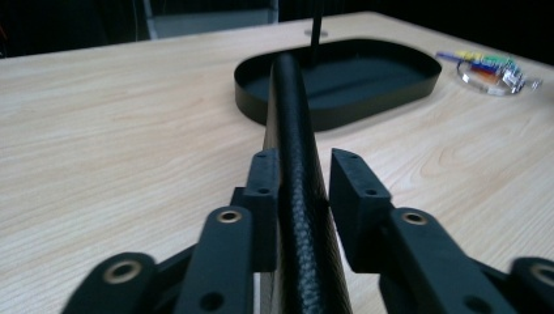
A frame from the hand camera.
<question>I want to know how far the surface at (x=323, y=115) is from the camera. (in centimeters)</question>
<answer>28.2 centimeters.</answer>
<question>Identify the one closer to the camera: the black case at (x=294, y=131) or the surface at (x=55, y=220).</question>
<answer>It looks like the black case at (x=294, y=131) is nearer.</answer>
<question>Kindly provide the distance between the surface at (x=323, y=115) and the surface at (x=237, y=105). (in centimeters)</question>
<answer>About 10.2 centimeters.</answer>
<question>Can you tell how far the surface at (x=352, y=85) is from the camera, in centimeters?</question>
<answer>That's 39.0 centimeters.</answer>
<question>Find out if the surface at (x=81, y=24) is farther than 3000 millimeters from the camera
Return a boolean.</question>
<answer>false</answer>
